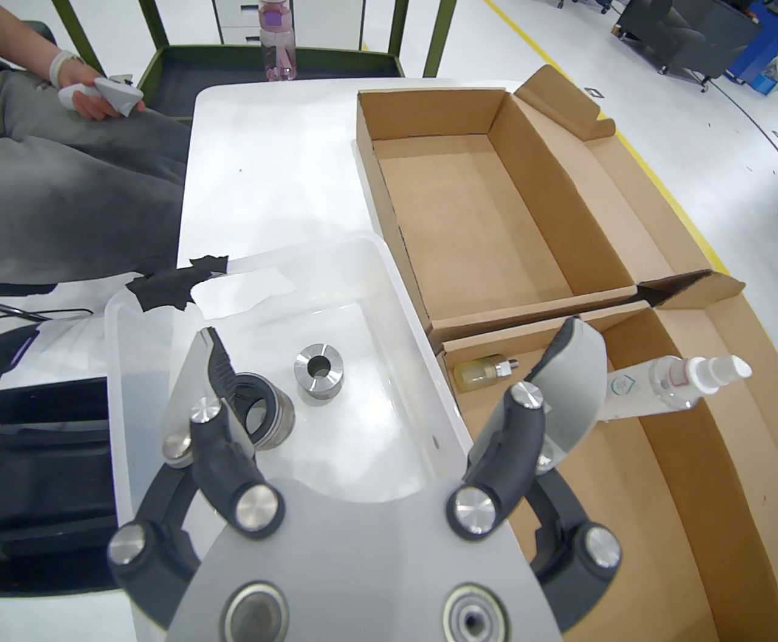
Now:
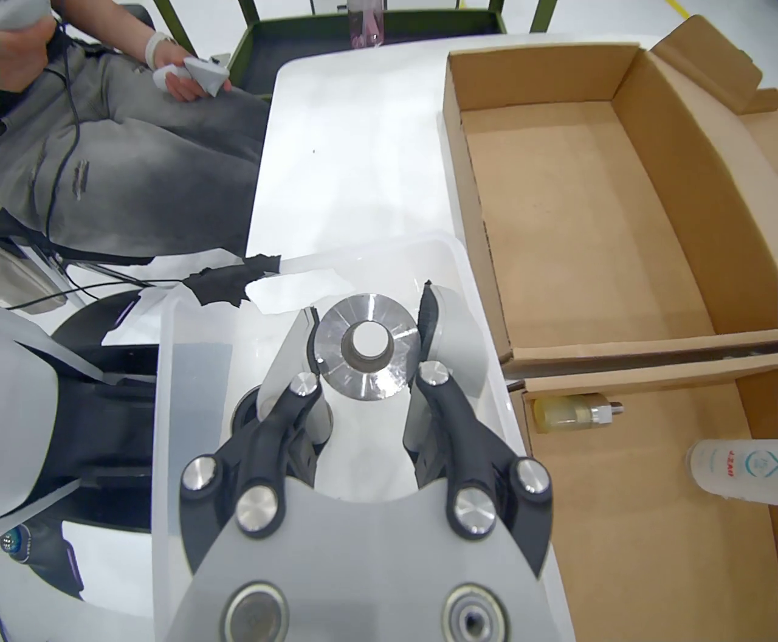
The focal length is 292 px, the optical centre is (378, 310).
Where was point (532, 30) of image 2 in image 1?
[425, 75]
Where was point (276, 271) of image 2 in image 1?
[223, 271]
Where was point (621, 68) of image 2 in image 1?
[493, 108]
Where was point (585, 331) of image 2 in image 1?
[484, 309]
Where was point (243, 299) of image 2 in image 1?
[188, 302]
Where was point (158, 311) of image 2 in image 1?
[62, 344]
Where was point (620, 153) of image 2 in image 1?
[497, 174]
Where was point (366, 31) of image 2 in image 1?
[280, 65]
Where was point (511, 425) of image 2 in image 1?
[434, 370]
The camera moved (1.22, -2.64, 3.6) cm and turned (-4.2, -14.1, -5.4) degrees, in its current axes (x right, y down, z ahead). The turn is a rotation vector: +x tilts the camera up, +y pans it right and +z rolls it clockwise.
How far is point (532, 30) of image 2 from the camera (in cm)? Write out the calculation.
In image 1: (425, 75)
Lens distortion: too large to triangulate
Estimated depth ≈ 43.4 cm
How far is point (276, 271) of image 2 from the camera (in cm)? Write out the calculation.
In image 1: (223, 271)
Lens distortion: small
Without the rotation = (223, 271) rotated by (4.2, 14.1, 5.4) degrees = (309, 243)
Shift in x = 309 − 276 = 33 px
Pixels from centre = 309 − 378 = -69 px
Depth = (focal length × move right − pixels from centre × move ahead) ÷ shift = (292 × 1.22 − (-69) × 3.6) ÷ 33 = (356.24 − (-248.4)) ÷ 33 = 604.64 ÷ 33 = 18.3 cm
